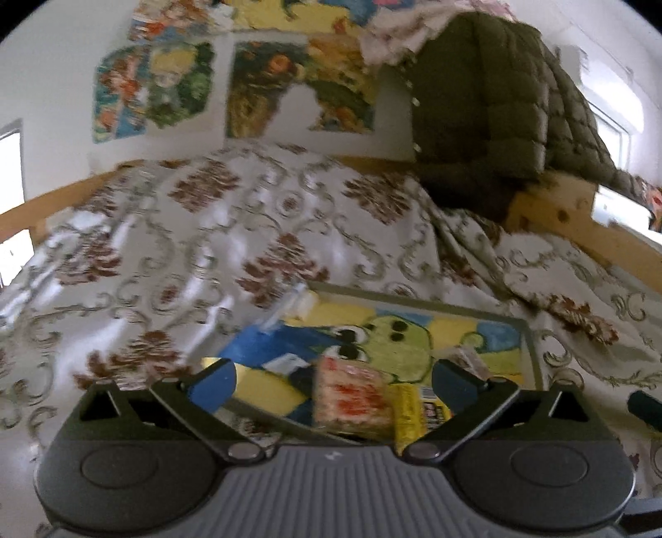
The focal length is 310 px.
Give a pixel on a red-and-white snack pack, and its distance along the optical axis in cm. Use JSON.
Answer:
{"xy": [352, 397], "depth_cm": 26.8}

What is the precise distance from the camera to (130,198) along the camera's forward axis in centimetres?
67.7

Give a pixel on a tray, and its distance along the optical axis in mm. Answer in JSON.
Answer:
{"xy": [507, 345], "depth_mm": 376}

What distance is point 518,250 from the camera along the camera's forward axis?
492 mm

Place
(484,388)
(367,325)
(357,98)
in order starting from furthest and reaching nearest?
(357,98), (367,325), (484,388)

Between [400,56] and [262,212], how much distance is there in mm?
649

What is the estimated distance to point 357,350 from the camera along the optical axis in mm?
393

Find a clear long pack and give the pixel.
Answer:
(468, 358)

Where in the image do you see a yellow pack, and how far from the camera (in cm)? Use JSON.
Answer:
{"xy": [414, 414], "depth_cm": 24.4}

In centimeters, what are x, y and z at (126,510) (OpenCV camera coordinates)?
(-3.8, 4.1, 3.5)

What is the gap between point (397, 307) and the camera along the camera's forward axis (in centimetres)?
45.4

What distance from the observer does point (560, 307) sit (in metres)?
0.360

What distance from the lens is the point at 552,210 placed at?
1.676ft

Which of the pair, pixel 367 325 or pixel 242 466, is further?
pixel 367 325

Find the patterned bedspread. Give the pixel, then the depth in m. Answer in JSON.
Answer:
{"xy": [186, 248], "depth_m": 0.499}

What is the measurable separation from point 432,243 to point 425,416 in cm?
42.0

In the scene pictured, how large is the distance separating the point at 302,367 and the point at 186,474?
1.001 ft

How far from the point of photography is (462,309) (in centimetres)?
41.7

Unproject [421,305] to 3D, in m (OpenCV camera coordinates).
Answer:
(0.126, 0.027, 0.440)

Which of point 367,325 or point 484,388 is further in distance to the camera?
point 367,325

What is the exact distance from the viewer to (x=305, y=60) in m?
0.851

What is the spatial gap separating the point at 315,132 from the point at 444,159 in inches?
18.90
